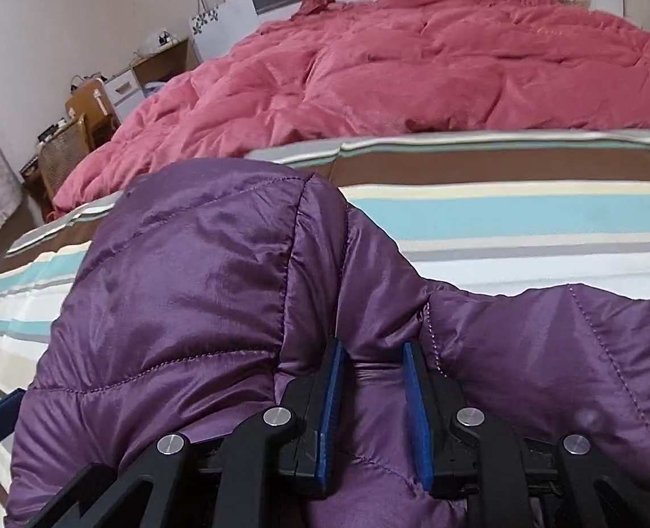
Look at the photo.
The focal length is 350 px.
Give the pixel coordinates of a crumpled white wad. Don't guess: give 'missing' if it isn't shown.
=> missing
Work out how far the spot at (301, 329) is from the camera's viewpoint. Use millimeters. No need to be exact. Just the number.
=> 113
which of the spot at (362, 329) and the spot at (329, 29) does the camera see from farther away
=> spot at (329, 29)
Locate the jacket with one point. Don't guess: give 'missing' if it isn't shown.
=> (191, 283)
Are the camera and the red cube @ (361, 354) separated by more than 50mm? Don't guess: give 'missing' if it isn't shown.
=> missing
